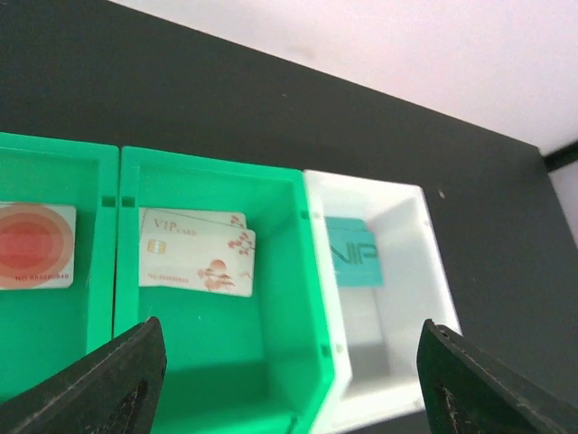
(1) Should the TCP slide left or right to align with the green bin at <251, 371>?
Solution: left
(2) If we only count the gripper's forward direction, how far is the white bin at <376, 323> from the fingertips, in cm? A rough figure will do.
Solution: around 18 cm
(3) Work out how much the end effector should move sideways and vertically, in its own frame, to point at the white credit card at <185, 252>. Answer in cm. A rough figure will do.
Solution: left: 8 cm, down: 6 cm
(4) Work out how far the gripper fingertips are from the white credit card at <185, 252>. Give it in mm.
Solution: around 179 mm
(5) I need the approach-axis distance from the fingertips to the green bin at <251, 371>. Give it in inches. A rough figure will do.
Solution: around 5 in
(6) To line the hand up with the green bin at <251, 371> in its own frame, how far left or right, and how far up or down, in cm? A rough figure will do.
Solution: left: 3 cm, down: 14 cm
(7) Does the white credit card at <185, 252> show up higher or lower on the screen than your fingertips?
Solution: higher
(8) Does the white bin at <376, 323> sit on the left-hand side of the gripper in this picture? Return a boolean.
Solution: false
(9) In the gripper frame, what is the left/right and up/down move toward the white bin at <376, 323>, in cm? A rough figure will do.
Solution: right: 8 cm, down: 16 cm
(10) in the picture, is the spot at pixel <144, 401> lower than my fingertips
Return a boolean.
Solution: true
